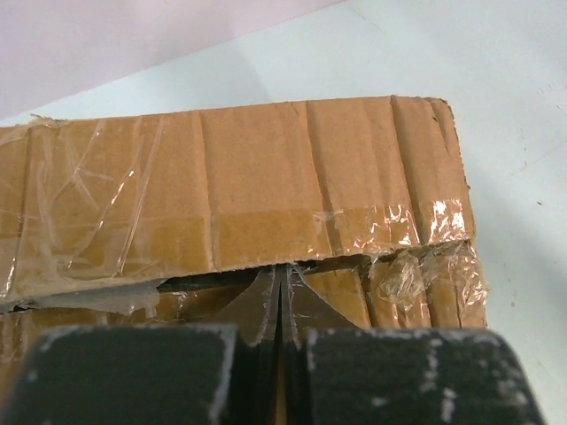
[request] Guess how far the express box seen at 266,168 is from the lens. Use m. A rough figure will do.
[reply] 0.13
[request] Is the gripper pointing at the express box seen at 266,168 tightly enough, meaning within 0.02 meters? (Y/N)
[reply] N
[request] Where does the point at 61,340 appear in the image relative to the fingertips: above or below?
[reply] below
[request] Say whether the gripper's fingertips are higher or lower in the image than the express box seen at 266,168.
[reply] lower
